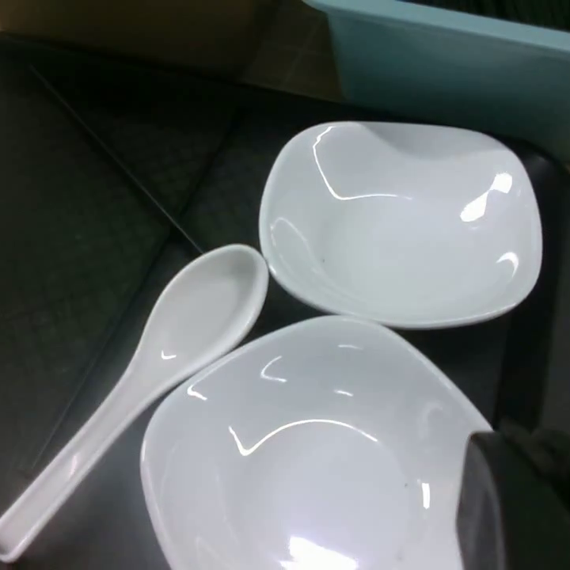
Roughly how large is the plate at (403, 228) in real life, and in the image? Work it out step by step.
Actual size ≈ 13.1 cm
Edges: (259, 222), (540, 229)
Apparent size = √((540 - 259)² + (229 - 222)²) = 281 px
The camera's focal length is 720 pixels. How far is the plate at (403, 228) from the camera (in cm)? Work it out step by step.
Depth = focal length · actual size / apparent size = 720 · 13.1 / 281 = 33.6 cm
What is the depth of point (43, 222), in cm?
38.5
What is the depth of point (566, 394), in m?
0.291
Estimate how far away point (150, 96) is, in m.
0.440
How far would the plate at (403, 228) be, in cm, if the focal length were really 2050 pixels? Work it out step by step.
Depth = focal length · actual size / apparent size = 2050 · 13.1 / 281 = 95.6 cm
